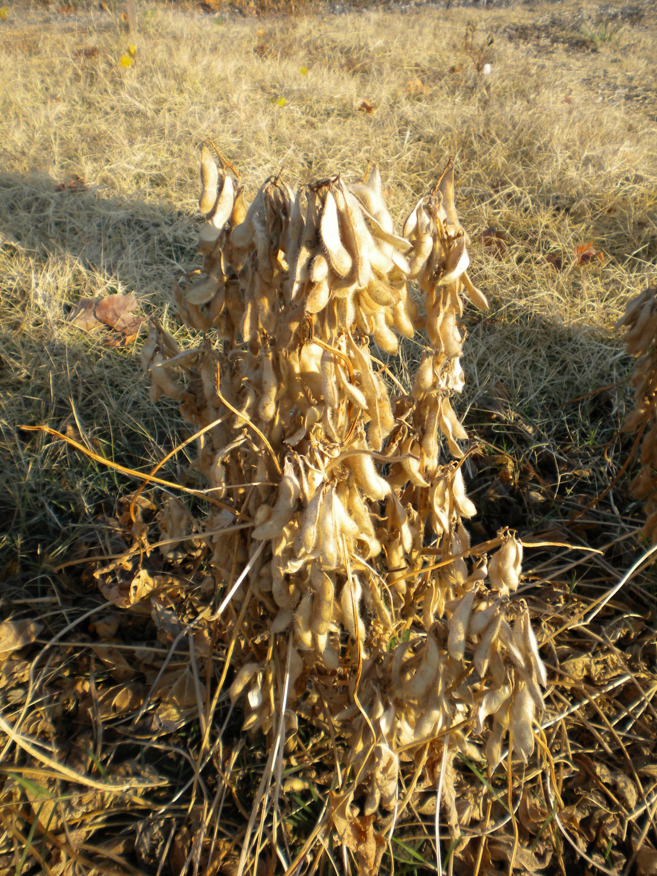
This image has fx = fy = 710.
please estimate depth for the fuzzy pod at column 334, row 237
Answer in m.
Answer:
0.406 m.
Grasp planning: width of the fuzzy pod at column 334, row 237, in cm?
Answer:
1.0 cm.
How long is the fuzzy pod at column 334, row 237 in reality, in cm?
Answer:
4.9 cm.
